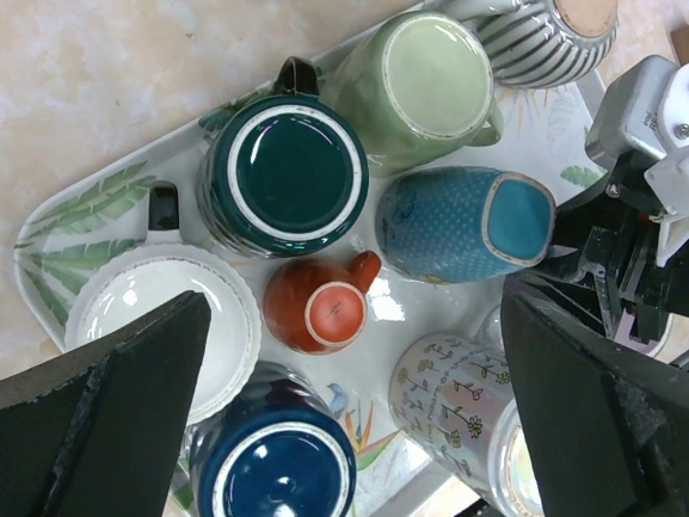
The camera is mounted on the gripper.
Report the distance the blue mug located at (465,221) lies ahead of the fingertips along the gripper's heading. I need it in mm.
Approx. 114 millimeters
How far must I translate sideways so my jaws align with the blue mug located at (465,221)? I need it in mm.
63 millimeters to the right
